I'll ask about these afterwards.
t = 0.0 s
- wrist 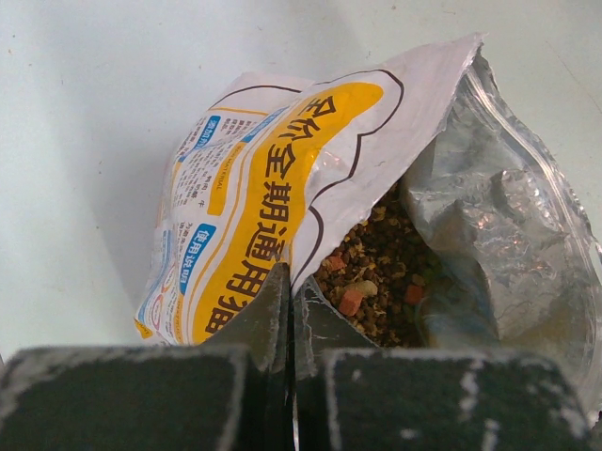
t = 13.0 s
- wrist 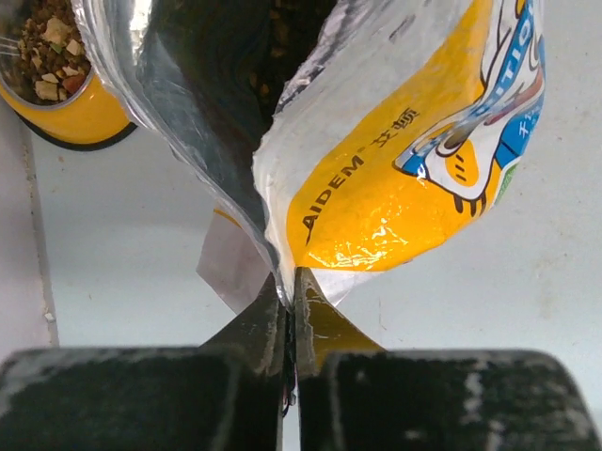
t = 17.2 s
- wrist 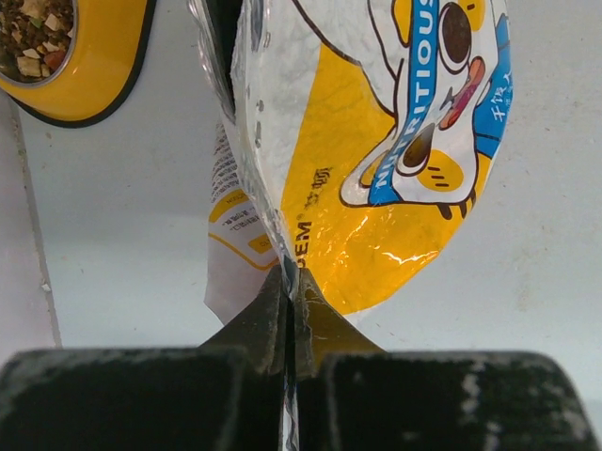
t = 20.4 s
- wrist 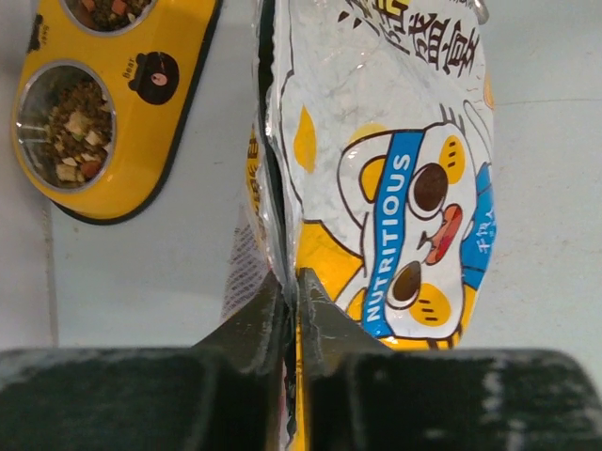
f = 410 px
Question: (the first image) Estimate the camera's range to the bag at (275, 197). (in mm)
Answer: 164

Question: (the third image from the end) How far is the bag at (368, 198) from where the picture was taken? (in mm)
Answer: 144

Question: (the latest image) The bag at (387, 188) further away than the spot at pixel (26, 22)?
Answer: No

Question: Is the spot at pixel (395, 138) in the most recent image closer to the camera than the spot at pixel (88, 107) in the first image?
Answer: Yes

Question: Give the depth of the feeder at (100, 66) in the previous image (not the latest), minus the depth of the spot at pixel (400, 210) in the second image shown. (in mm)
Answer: 238

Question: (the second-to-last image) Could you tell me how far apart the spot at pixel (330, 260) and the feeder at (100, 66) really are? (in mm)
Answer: 358

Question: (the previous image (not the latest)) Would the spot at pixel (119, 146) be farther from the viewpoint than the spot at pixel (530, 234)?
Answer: Yes

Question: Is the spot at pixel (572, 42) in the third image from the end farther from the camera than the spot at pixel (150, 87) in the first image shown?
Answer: No

